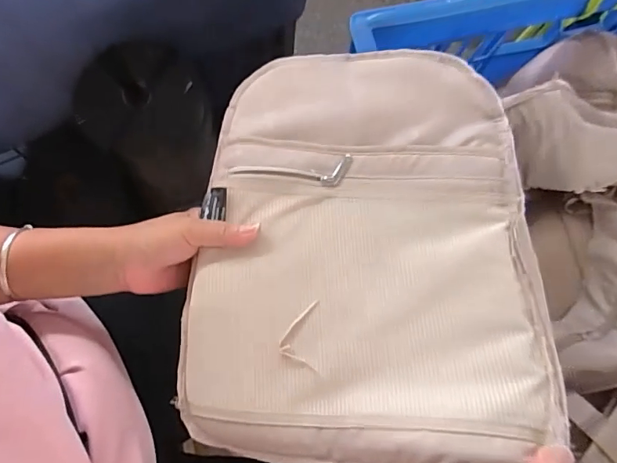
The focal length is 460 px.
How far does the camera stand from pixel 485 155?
0.426 metres

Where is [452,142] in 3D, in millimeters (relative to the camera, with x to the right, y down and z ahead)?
(130, -86, 433)

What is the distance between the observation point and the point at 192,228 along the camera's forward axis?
15.34 inches

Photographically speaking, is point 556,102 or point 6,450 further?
point 556,102

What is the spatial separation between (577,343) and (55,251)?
531 millimetres

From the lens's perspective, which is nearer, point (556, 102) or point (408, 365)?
point (408, 365)

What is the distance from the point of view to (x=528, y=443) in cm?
33.4

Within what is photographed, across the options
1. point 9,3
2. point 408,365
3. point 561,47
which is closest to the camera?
point 408,365

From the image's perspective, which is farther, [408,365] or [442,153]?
[442,153]

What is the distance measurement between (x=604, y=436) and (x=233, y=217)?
0.429m

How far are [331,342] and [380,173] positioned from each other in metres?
0.158

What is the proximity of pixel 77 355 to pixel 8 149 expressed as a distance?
54.0 cm

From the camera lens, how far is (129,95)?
609 millimetres

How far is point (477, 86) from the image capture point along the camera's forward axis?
1.470 ft

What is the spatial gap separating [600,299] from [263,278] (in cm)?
41.3

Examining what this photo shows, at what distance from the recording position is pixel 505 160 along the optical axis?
16.50 inches

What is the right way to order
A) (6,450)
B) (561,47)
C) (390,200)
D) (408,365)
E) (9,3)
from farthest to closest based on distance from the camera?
1. (561,47)
2. (9,3)
3. (390,200)
4. (408,365)
5. (6,450)

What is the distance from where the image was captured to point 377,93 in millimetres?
456

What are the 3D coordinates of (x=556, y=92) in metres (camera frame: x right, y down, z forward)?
(0.266, -0.155, 0.515)

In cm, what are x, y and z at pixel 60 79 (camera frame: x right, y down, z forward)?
(-35.5, -21.8, 60.0)

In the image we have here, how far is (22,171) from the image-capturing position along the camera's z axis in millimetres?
827

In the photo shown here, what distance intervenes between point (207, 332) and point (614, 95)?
0.578 m

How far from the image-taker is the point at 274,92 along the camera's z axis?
45.3 cm
